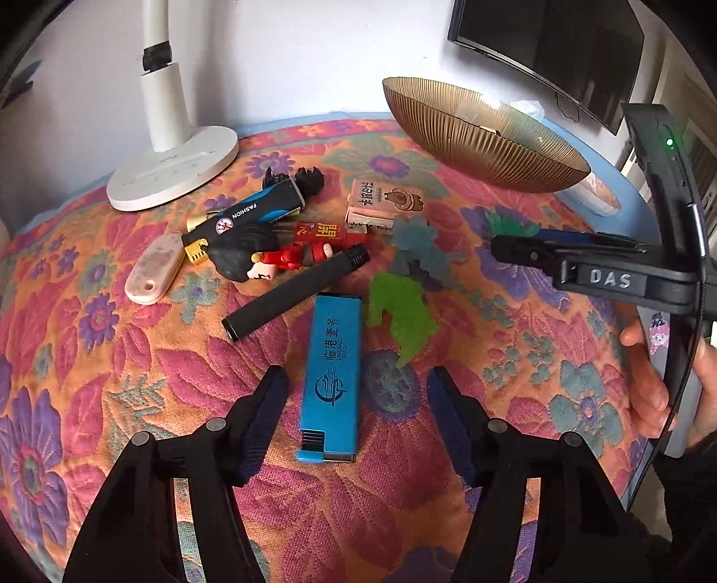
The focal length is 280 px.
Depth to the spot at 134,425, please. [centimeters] 9.4cm
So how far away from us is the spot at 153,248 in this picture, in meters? 0.146m
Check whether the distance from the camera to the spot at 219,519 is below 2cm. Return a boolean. False
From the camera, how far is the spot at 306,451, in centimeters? 9.5cm
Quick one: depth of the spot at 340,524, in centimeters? 8.6cm
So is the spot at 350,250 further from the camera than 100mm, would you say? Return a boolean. True
